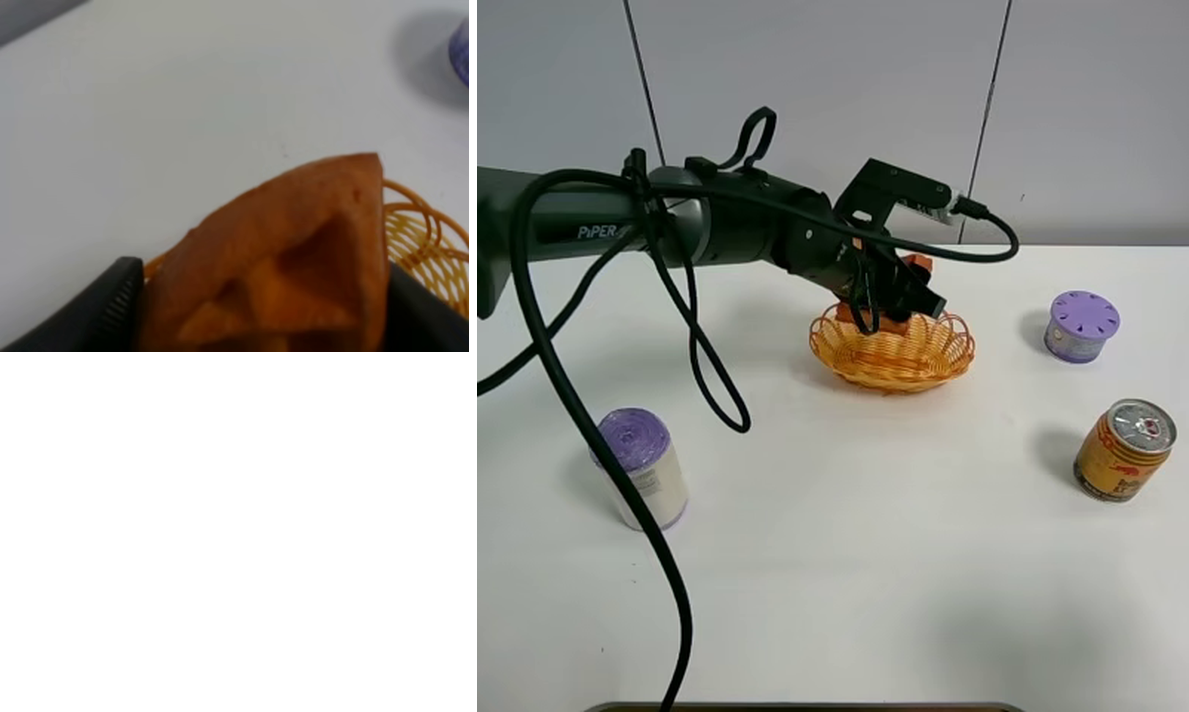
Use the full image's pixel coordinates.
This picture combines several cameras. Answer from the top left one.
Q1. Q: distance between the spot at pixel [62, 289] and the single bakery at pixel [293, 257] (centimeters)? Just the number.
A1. 19.1

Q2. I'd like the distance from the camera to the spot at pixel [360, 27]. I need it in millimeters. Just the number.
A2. 319

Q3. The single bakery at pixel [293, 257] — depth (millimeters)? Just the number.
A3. 77

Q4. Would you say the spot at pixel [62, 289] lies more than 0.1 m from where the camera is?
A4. yep

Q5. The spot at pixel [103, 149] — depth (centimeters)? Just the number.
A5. 26.8

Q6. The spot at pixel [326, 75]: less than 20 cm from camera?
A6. nope

